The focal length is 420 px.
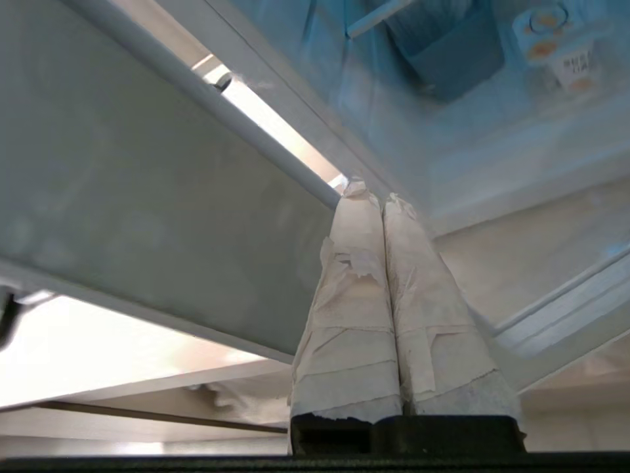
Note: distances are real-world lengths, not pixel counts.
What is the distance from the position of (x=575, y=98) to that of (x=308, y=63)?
240 millimetres

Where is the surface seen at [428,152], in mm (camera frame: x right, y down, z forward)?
(120, -87, 440)

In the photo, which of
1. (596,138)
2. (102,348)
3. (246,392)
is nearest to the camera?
(596,138)

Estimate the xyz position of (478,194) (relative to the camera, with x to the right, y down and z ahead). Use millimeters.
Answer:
(153, -39, 388)

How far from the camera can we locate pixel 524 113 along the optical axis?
0.386 meters

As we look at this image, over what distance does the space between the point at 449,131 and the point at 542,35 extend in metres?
0.121

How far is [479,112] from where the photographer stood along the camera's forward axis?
1.381ft

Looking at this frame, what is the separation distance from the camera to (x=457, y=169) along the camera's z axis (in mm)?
412

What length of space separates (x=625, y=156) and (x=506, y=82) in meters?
0.137

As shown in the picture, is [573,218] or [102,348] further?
[102,348]

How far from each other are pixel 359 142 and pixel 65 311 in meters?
0.913

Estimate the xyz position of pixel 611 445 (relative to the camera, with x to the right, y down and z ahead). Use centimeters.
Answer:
(71.9, 50.6, 98.0)

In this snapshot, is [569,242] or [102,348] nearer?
[569,242]

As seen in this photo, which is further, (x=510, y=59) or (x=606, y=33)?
(x=510, y=59)

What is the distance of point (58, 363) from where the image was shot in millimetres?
914

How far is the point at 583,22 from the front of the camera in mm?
323

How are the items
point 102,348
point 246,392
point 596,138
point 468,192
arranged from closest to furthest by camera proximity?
point 596,138 → point 468,192 → point 102,348 → point 246,392

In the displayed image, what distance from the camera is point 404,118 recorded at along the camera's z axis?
16.68 inches

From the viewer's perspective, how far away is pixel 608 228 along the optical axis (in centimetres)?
35.2

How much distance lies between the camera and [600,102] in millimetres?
344

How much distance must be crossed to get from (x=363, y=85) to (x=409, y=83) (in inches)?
4.30

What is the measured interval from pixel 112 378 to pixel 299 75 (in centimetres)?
66.9

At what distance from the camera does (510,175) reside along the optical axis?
0.375 m
